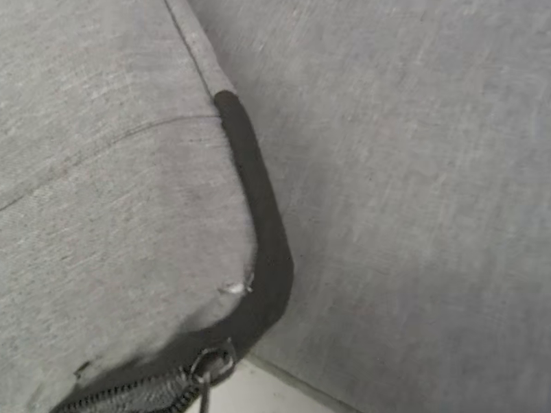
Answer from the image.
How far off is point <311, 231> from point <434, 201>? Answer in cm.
~4.5 centimeters
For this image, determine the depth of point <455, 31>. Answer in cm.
I'd estimate 20.0 centimeters.
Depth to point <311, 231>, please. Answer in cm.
Close to 17.4 centimeters.
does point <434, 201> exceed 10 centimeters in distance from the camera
yes
